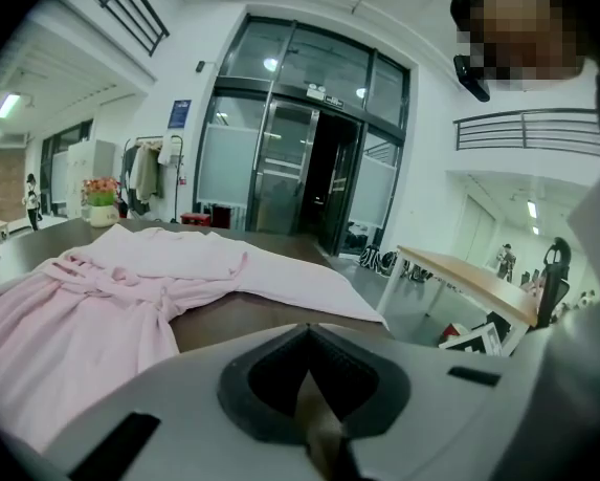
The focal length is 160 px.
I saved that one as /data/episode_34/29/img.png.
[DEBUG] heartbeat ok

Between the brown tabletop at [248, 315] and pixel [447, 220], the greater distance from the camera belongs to pixel [447, 220].
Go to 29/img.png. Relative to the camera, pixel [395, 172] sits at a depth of 2.67 metres.
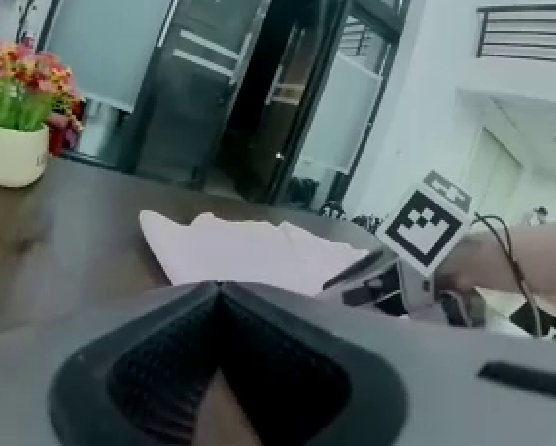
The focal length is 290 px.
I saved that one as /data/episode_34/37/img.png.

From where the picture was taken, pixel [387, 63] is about 3.17 metres away.
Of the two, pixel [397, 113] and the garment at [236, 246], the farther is pixel [397, 113].
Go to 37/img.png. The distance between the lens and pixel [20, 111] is 0.26 metres.
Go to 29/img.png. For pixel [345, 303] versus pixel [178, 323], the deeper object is pixel [345, 303].
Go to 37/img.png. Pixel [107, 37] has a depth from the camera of 1.72 metres.
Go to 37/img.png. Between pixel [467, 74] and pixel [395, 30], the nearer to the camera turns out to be pixel [395, 30].
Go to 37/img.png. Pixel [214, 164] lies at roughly 2.77 metres from the camera.
